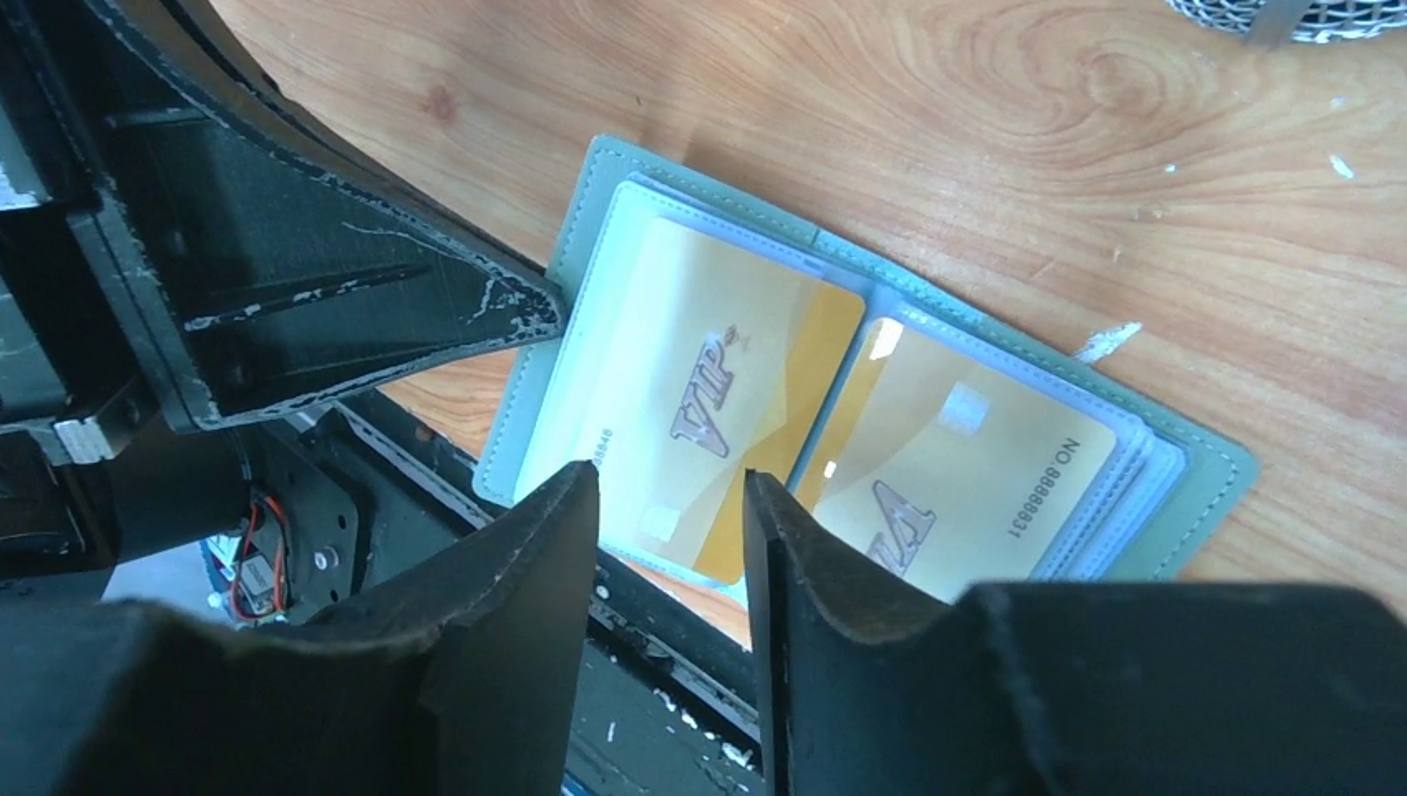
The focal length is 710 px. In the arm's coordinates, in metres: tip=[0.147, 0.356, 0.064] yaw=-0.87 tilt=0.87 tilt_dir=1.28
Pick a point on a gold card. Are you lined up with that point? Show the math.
Gold card: pixel (954, 463)
Going straight down, the gripper lands at: (744, 447)
Offset right in the picture ≈ 0.048 m
Offset up in the picture ≈ 0.001 m
Picture right, in the arm's axes = (cos(yaw), sin(yaw)) = (cos(-0.87), sin(-0.87)) = (0.645, -0.764)
Picture up, in the arm's axes = (-sin(yaw), cos(yaw)) = (0.764, 0.645)
Move = offset right · picture right + offset up · picture up = 0.048 · (0.645, -0.764) + 0.001 · (0.764, 0.645) = (0.032, -0.036) m
New position = tip + move = (0.147, 0.356) + (0.032, -0.036) = (0.179, 0.320) m
Length of the move = √(0.032² + (-0.036)²) = 0.048 m
Lined up (within 0.02 m)? 0.048 ≥ 0.02, so no
